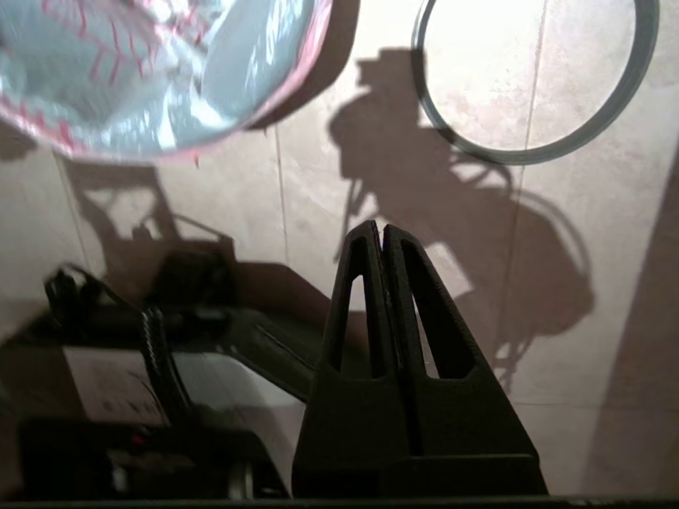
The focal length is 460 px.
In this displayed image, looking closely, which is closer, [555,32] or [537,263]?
[555,32]

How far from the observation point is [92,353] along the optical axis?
1.418ft

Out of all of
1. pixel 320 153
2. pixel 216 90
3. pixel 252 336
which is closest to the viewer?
pixel 216 90

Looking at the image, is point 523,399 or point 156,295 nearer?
point 156,295

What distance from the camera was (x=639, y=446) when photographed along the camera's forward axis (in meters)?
0.742

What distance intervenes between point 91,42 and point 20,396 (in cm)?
36.1

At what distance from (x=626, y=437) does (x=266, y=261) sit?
654mm

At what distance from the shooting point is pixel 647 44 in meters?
0.485

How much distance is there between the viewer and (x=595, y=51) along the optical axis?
494mm

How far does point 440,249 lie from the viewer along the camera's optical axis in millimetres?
623

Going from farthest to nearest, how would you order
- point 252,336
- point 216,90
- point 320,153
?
point 320,153 > point 252,336 > point 216,90

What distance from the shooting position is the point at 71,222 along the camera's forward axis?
0.664 metres

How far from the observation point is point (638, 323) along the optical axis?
643 millimetres

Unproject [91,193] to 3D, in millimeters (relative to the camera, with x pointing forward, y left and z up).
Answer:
(638, 347, 86)

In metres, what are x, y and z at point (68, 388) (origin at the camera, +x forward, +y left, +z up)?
(0.456, 0.272, -0.134)

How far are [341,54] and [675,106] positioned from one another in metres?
0.388

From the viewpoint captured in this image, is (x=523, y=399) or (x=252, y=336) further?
(x=523, y=399)

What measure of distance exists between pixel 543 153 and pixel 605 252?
6.64 inches

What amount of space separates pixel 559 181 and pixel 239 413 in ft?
1.521

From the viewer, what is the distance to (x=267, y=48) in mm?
278

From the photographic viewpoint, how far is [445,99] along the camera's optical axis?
534 millimetres

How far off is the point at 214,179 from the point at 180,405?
300mm

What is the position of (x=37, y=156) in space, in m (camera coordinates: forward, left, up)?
(0.621, 0.412, 0.134)
